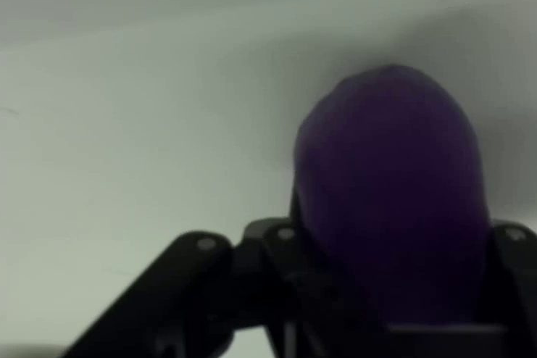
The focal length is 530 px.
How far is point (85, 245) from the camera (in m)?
0.223
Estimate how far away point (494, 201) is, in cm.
17.2
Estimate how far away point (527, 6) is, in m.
0.154
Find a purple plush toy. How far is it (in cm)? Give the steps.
Pixel: (389, 187)
Opposite edges: (302, 213), (483, 185)
Apparent size = √((483 − 302)² + (213 − 185)²) = 183 px
Real size ≈ 4.6 cm
Depth = focal length × real size / apparent size = 530 × 4.6 / 183 = 13.3 cm
